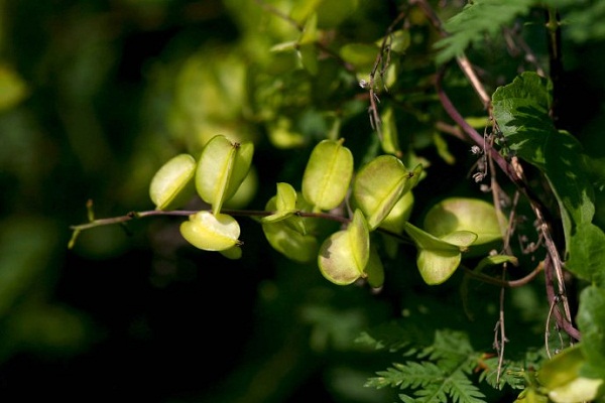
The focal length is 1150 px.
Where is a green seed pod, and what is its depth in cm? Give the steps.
Location: (328, 174)
Opposite edges: (320, 209), (336, 141)
Size in the image = √((336 − 320)² + (209 − 141)²) = 70 px
True size ≈ 2.1 cm
Distance = focal length × true size ÷ size in the image = 1150 × 2.1 ÷ 70 = 34.5 cm
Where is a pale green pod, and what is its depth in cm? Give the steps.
Location: (465, 219)
Opposite edges: (427, 215), (505, 224)
Size in the image = √((505 − 427)² + (224 − 215)²) = 79 px
True size ≈ 2.4 cm
Distance = focal length × true size ÷ size in the image = 1150 × 2.4 ÷ 79 = 34.9 cm
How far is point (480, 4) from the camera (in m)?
0.308
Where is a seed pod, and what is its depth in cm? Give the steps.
Location: (211, 231)
Opposite edges: (180, 228), (239, 234)
Size in the image = √((239 − 180)² + (234 − 228)²) = 59 px
True size ≈ 1.7 cm
Distance = focal length × true size ÷ size in the image = 1150 × 1.7 ÷ 59 = 33.1 cm
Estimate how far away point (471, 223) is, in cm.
34.9
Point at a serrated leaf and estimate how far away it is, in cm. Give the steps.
Location: (545, 146)
Opposite edges: (512, 82), (587, 221)
Size in the image = √((587 − 512)² + (221 − 82)²) = 158 px
True size ≈ 4.5 cm
Distance = focal length × true size ÷ size in the image = 1150 × 4.5 ÷ 158 = 32.8 cm
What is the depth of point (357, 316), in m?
0.465
